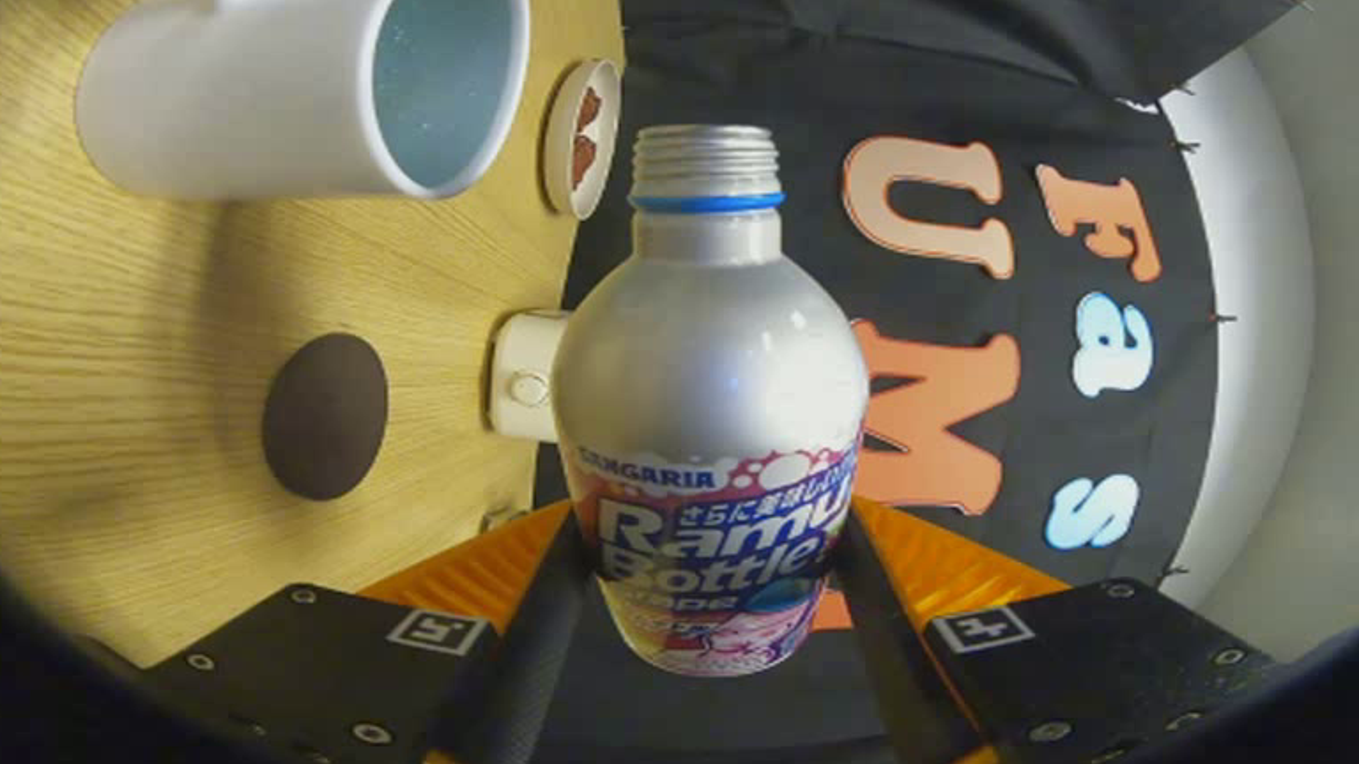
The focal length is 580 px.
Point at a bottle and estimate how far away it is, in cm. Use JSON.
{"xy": [708, 382], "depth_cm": 9.4}
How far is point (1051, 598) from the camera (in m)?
0.075
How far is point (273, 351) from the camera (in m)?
0.164
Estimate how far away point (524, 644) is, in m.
0.081
